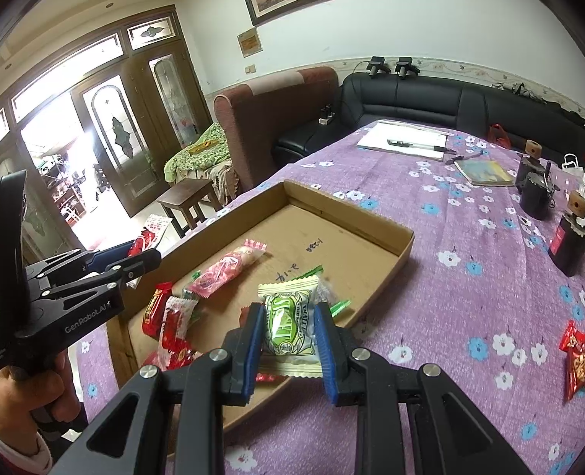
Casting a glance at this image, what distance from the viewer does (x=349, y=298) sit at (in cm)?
20.9

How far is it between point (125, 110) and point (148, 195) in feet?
3.905

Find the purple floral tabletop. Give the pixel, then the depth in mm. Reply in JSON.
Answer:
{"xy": [463, 296], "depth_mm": 177}

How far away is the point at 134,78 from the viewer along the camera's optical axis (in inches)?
74.09

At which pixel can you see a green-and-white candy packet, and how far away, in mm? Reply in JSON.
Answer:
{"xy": [289, 323], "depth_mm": 108}

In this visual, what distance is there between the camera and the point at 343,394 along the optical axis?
0.201 ft

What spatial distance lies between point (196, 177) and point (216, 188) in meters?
0.343

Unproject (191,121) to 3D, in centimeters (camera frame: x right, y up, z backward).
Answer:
(-138.7, 162.4, -276.6)

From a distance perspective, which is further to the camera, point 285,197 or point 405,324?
point 285,197

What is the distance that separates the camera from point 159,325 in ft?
0.705

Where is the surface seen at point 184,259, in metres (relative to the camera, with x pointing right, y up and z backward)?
(-0.136, -0.027, -0.275)

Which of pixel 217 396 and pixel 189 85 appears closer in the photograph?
pixel 217 396

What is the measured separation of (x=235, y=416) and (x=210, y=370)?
120 mm

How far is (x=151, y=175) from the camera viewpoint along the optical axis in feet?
8.557

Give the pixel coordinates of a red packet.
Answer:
(578, 359)

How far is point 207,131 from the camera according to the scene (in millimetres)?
2392

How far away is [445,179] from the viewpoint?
0.326 metres

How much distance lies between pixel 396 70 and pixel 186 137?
8.915ft

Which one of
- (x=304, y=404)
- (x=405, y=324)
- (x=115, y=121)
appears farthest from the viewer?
(x=115, y=121)

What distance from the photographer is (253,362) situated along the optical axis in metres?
0.080
